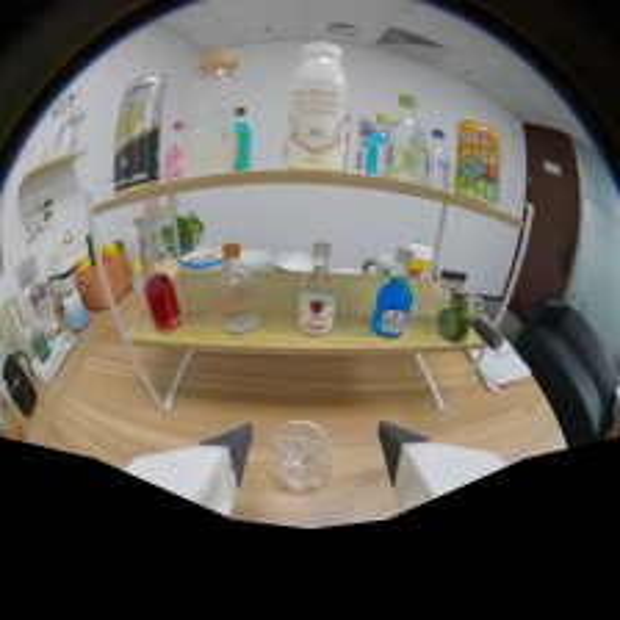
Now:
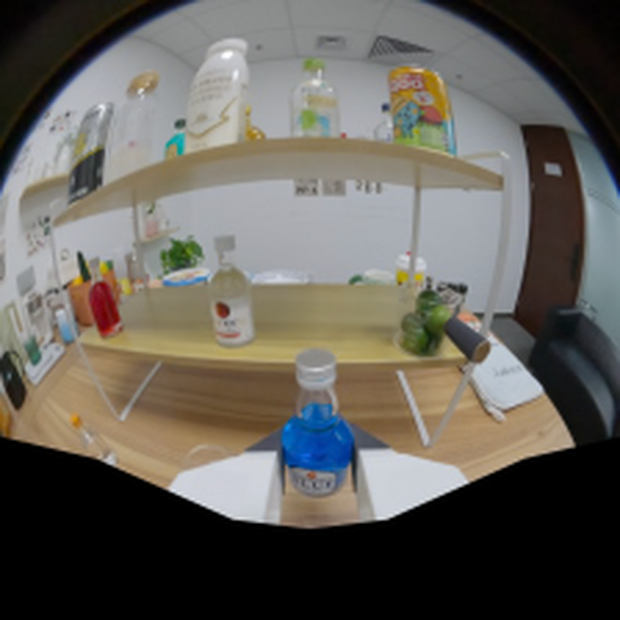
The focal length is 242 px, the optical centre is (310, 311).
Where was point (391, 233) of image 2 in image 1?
[387, 213]
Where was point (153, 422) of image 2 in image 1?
[203, 406]
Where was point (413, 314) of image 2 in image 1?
[449, 311]
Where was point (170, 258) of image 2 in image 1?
[171, 234]
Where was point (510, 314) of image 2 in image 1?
[498, 297]
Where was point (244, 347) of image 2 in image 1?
[325, 336]
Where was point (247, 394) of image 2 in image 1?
[290, 371]
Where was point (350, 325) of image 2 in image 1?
hidden
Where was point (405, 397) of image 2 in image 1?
[422, 371]
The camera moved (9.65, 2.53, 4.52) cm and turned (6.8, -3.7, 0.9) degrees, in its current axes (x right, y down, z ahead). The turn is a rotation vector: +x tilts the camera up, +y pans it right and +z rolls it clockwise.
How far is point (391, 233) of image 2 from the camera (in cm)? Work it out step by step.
Match in image 1: (387, 213)
Lens distortion: too large to triangulate
Depth by eye ≈ 190.8 cm
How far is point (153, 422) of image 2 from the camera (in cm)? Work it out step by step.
Match in image 1: (203, 406)
Lens distortion: too large to triangulate
Depth by eye ≈ 29.2 cm
